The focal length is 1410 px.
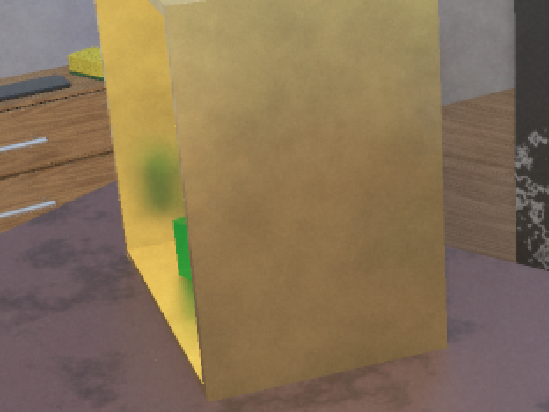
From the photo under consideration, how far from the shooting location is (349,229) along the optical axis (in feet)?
3.518

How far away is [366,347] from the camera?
1.114m

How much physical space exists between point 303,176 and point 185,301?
0.234 meters

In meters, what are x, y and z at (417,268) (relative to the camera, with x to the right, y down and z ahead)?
(0.113, 0.049, 1.103)

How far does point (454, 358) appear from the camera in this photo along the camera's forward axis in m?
1.121

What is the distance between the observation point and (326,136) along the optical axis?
1.039 m

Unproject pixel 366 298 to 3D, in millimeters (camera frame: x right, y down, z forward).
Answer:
(72, 72, 1099)

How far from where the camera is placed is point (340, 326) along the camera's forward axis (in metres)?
1.100

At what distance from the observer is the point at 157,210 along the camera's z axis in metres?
1.338

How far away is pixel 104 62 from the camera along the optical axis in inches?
50.10

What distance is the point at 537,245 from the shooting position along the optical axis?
2720mm

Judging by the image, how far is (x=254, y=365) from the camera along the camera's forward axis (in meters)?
1.089

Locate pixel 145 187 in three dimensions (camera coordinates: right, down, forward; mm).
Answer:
(-120, -17, 1326)

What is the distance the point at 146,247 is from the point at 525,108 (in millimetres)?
1432
